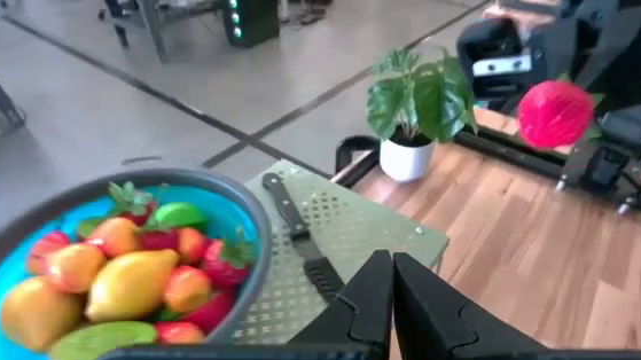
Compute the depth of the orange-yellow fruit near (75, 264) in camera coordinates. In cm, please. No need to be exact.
roughly 24 centimetres
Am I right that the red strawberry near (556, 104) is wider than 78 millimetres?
no
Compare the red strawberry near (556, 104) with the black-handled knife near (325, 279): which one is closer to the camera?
the red strawberry
